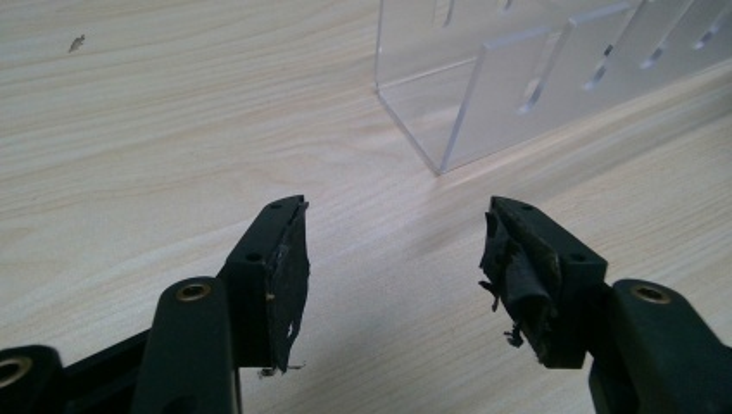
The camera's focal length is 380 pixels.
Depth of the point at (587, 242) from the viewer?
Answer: Estimated at 0.165 metres.
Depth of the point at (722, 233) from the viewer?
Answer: Estimated at 0.172 metres.
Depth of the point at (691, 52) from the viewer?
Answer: Estimated at 0.199 metres.
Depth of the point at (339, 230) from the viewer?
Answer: Estimated at 0.163 metres.
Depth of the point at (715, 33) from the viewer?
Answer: Estimated at 0.193 metres.
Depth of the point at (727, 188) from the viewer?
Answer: Estimated at 0.186 metres.
